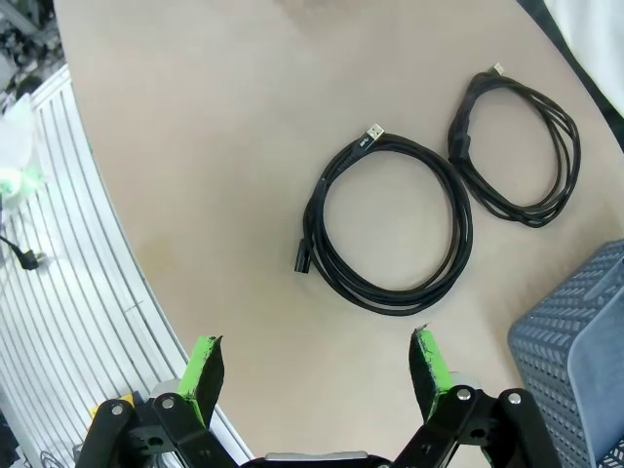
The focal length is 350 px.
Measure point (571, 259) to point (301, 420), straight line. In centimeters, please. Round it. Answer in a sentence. The straight-line distance between point (571, 259) and point (301, 420) is 35 cm.
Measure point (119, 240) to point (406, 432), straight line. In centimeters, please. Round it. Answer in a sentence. The straight-line distance between point (119, 240) and point (406, 432) is 48 cm.
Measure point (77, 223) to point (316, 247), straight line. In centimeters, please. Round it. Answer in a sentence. The straight-line distance between point (77, 223) and point (316, 247) is 44 cm.
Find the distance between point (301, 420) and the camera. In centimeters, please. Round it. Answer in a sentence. Point (301, 420) is at a depth of 33 cm.
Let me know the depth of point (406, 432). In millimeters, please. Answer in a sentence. Point (406, 432) has a depth from the camera of 323 mm.
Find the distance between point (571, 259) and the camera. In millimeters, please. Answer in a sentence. In camera coordinates, point (571, 259) has a depth of 328 mm.
